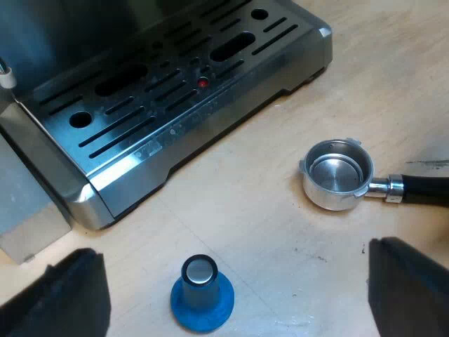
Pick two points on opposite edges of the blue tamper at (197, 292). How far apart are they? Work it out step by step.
True span ≈ 5.0 cm
Opposite edges: (175, 282), (232, 309)
Span in pixels = √((232 - 175)² + (309 - 282)²) = 63 px
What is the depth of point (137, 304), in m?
0.34
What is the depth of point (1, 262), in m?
0.35
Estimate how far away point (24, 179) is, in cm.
33.9
